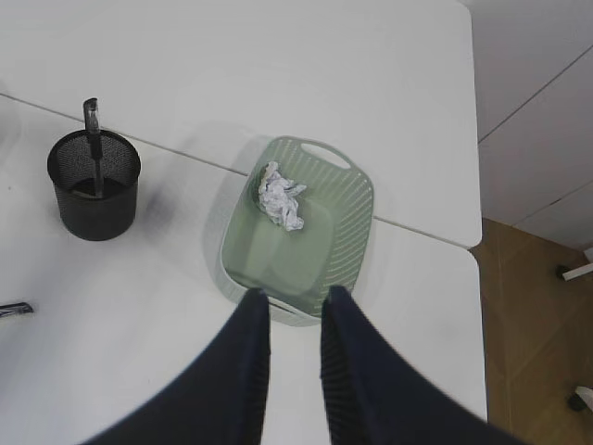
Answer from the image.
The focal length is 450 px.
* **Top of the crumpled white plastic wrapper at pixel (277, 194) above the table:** 6 cm.
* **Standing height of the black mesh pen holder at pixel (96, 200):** 10 cm.
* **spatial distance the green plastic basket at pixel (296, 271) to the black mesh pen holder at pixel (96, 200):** 25 cm.
